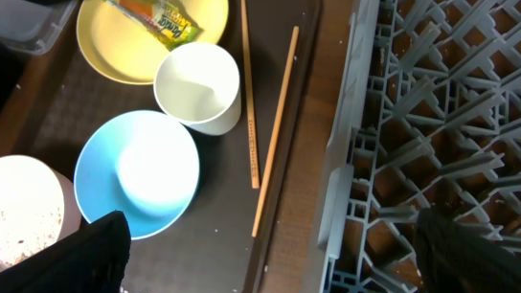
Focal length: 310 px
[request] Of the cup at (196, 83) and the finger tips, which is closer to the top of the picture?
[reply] The cup at (196, 83) is closer to the top edge than the finger tips.
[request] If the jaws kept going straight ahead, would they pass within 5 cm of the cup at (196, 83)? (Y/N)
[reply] N
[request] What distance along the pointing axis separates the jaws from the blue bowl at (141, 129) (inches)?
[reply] 8.6 in or so.
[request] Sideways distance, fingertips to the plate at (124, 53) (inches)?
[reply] 6.8 in to the left, approximately.
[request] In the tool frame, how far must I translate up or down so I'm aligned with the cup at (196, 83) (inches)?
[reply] Shift 1.1 in down.
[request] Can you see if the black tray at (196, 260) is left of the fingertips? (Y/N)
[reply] Y
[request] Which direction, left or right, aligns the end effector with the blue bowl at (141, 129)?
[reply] Left, as far as I can tell.
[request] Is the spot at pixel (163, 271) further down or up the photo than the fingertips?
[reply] In the photo, the spot at pixel (163, 271) appears further down.
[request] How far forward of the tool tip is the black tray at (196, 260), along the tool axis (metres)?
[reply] That'd be 0.150 m.
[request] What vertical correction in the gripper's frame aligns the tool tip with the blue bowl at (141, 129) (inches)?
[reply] Go 2.7 in down.
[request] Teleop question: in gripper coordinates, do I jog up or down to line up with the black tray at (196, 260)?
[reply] You'd move down.
